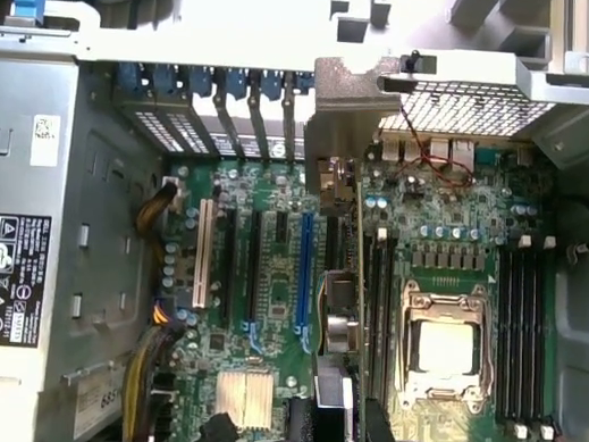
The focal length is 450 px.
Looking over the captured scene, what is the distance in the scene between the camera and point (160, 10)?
16.43 inches

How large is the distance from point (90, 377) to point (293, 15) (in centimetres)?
34.1

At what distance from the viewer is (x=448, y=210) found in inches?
14.58

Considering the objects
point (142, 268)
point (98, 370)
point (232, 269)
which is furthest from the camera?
point (232, 269)

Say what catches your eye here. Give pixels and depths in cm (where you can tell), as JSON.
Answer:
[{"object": "motherboard", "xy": [454, 251], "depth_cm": 36.4}, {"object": "gpu", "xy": [336, 318]}]

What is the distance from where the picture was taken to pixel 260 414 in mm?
342

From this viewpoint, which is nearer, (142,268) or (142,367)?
(142,367)

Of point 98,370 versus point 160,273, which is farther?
point 160,273

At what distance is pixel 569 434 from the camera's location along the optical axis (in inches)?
12.82

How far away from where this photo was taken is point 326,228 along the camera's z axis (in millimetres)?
368

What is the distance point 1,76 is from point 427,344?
0.328 metres

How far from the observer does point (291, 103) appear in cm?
26.9

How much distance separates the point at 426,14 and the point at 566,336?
0.301m

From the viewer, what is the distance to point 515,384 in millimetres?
346

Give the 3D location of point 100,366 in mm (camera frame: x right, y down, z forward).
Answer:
(-119, 89, 269)

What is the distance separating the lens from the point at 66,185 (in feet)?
0.739

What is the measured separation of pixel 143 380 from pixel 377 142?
241mm

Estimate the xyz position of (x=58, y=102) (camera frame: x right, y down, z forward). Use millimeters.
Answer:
(-120, -60, 229)
